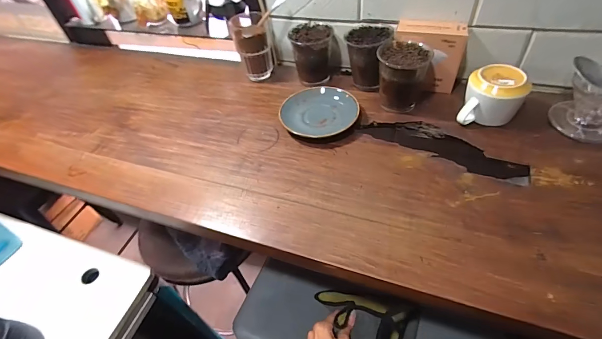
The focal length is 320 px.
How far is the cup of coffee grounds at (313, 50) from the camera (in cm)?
64.0
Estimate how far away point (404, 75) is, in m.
0.530
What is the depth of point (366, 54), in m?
0.571
